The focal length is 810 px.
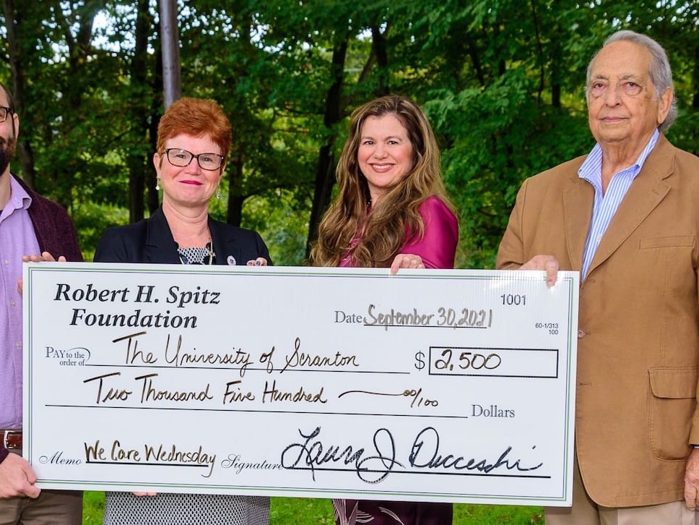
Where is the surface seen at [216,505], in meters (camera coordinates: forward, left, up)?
(3.08, 0.50, -0.92)

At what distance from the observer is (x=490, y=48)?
9.94m

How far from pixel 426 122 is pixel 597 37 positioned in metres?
5.35

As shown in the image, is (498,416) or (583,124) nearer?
(498,416)

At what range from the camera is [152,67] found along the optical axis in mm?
14795

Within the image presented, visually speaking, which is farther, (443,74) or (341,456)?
(443,74)

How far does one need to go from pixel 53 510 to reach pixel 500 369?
1816mm

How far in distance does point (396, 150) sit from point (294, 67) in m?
10.2

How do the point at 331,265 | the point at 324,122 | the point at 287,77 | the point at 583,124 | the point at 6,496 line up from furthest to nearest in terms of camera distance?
the point at 324,122
the point at 287,77
the point at 583,124
the point at 331,265
the point at 6,496

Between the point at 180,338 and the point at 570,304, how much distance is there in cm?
142

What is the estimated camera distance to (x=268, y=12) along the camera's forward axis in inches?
467

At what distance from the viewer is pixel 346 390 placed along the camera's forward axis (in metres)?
2.97

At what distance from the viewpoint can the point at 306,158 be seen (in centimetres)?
1833

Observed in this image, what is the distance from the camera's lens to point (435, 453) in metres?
2.96

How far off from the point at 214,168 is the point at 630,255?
1.57 meters

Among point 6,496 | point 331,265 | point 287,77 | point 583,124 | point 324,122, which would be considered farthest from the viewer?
point 324,122

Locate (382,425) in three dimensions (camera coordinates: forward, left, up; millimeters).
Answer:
(2965, -119, -594)

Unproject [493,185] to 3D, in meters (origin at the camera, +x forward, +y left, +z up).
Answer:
(10.15, -1.79, 0.96)

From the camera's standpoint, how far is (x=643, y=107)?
2941mm

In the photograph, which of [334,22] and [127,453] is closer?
[127,453]

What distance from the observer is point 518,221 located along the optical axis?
10.8ft

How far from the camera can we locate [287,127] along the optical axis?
1847 cm

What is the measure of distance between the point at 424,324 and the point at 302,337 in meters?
0.45
